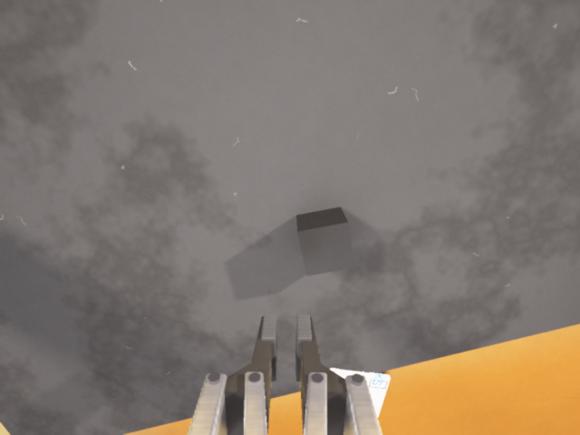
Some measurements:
The distance between the lens and the spot at pixel x=63, y=28 is 0.199 metres.
From the viewpoint of this photo, the block at x=324, y=241 is 0.211 metres away.
The estimated depth of the spot at pixel x=141, y=314 from the camera is 0.266 metres.
The Euclidean distance from the spot at pixel x=489, y=91 to the block at x=324, y=241 measures 0.141 metres.
In camera coordinates, the spot at pixel x=93, y=133 has a depth of 0.220 metres.
Straight-line distance, the spot at pixel x=311, y=177 to the spot at pixel x=161, y=33: 0.127 metres.
